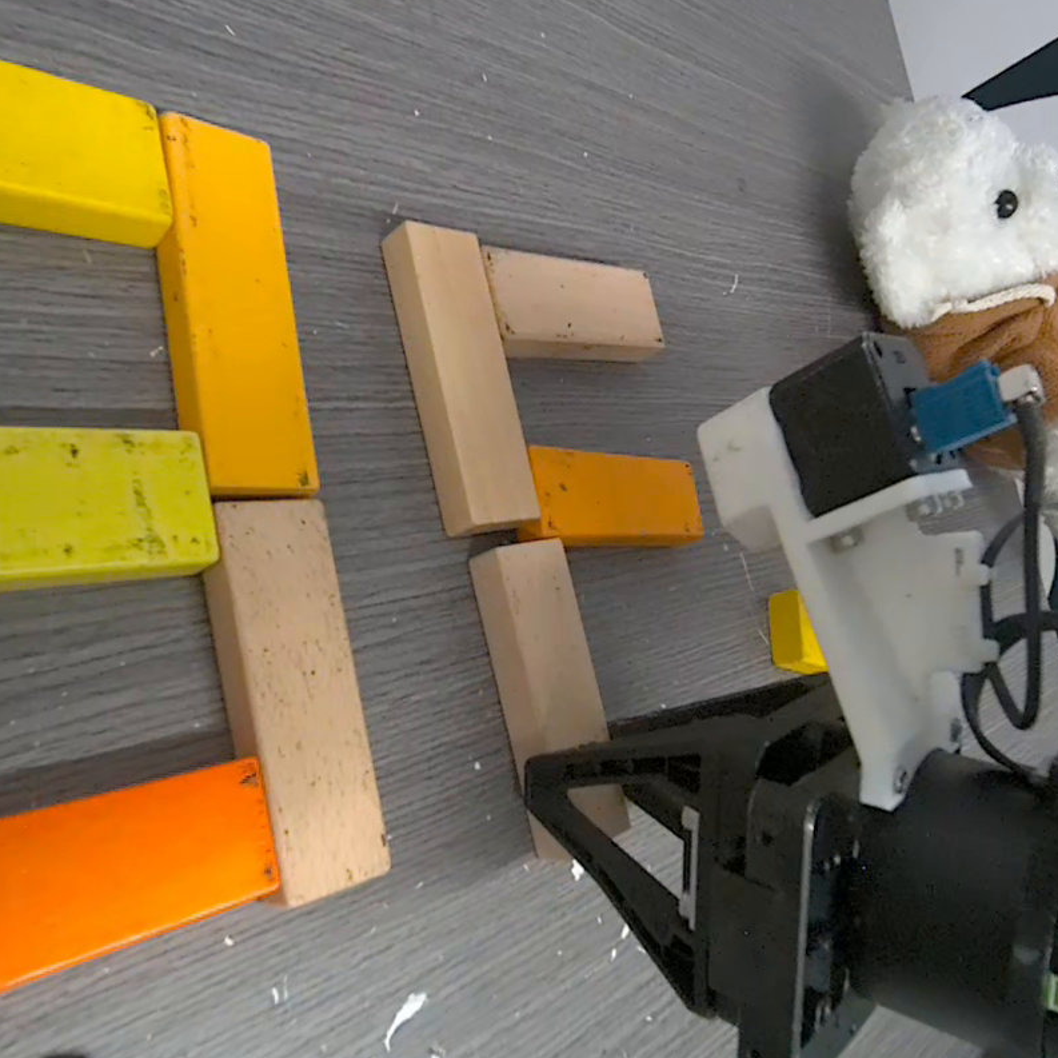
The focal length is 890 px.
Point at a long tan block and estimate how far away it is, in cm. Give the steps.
Pixel: (439, 275)
Endpoints: (427, 226), (495, 528)
Size in the image = √((495 − 427)² + (528 − 226)²) = 310 px
Physical size ≈ 9.0 cm
Depth = focal length × physical size / size in the image = 890 × 9.0 / 310 = 25.8 cm
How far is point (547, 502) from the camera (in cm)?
29.1
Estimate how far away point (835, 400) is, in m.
0.187
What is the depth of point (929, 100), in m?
0.486
